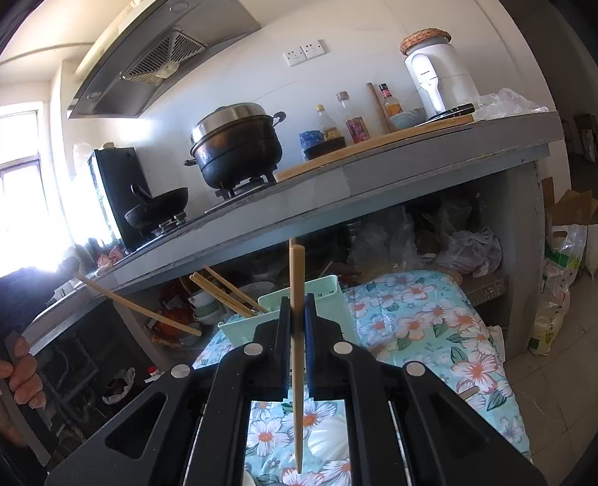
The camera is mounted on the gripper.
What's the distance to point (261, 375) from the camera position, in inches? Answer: 2.7 inches
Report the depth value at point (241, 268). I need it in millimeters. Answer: 1221 millimeters
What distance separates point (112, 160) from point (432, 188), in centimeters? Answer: 140.8 centimeters
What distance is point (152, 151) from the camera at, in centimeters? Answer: 109.4 centimeters
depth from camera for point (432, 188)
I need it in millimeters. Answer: 405 millimeters
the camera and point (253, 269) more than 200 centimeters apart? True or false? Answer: False
